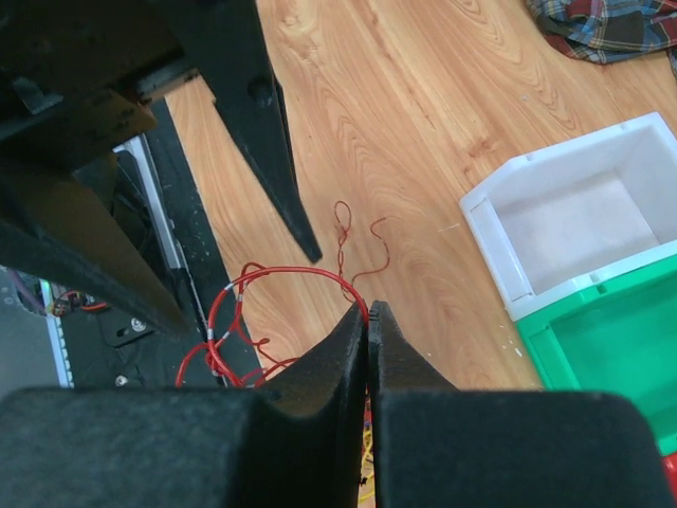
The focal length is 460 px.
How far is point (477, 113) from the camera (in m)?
0.488
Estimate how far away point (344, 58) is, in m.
0.518
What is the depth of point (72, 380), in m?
0.400
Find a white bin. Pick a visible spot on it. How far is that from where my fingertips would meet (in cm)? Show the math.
Where the fingertips would meet: at (372, 311), depth ≈ 14.9 cm
White bin: at (595, 205), depth ≈ 44.6 cm
Forward = object depth - fingertip depth = 44.6 - 14.9 = 29.7 cm
Right of the fingertips ≈ 20.7 cm
Down from the fingertips ≈ -6.4 cm
Total distance = √(forward² + right² + down²) = √(29.7² + 20.7² + (-6.4)²) = 36.8 cm
